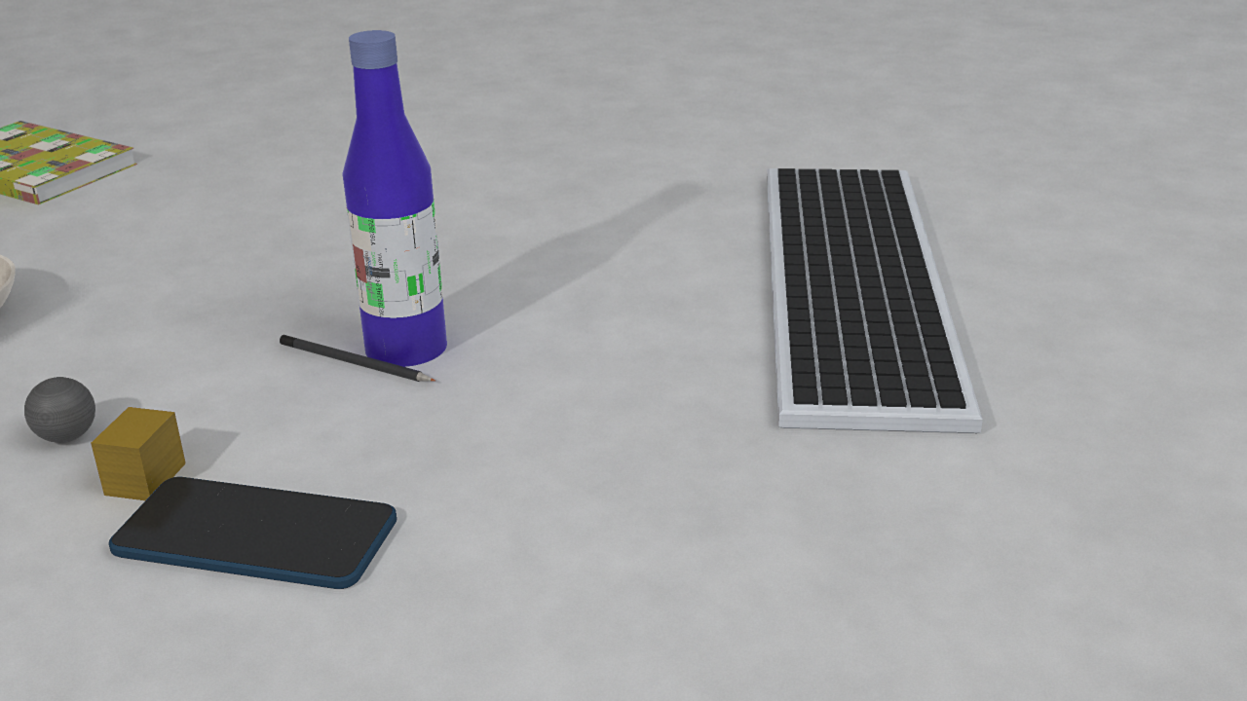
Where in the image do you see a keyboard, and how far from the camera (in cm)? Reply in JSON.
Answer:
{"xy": [861, 308], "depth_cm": 97.7}

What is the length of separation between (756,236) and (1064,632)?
20.49 inches

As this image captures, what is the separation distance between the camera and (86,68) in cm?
158.9

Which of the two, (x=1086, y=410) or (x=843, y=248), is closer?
(x=1086, y=410)

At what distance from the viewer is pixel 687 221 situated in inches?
45.58

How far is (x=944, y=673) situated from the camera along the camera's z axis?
2.163ft

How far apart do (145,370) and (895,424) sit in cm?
52.9

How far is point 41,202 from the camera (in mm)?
1217

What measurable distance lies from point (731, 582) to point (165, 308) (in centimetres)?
54.1

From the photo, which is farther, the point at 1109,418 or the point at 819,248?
the point at 819,248

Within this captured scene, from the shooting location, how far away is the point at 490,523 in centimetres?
77.5

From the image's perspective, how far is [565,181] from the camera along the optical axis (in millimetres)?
1245

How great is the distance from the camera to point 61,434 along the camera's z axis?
33.10 inches

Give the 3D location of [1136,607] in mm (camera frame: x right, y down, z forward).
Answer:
(274, 137, 701)

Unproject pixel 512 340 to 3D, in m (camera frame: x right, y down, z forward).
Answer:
(-0.082, -0.008, 0.972)

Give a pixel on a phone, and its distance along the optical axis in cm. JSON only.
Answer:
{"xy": [256, 532], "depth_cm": 75.7}

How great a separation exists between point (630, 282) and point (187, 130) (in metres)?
0.601

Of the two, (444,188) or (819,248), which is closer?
(819,248)

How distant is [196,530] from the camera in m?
0.760
